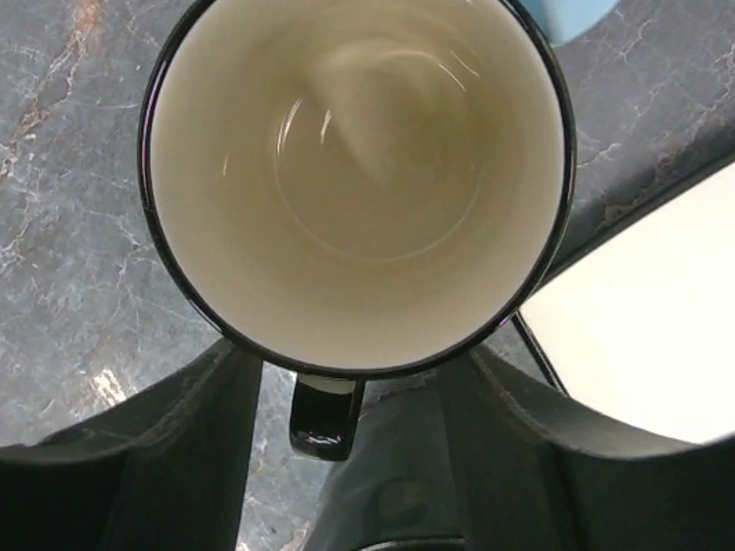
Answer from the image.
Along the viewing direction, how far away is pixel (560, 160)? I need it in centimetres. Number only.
10.1
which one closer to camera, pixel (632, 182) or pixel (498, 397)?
pixel (498, 397)
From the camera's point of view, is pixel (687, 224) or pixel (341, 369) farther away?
pixel (687, 224)
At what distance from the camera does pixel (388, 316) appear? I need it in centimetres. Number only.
12.0
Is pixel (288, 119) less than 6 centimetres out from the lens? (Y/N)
N
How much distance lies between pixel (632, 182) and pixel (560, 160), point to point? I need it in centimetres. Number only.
9.8
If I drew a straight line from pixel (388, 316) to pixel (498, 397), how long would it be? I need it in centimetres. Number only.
3.5
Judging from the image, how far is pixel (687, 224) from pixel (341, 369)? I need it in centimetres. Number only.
12.5
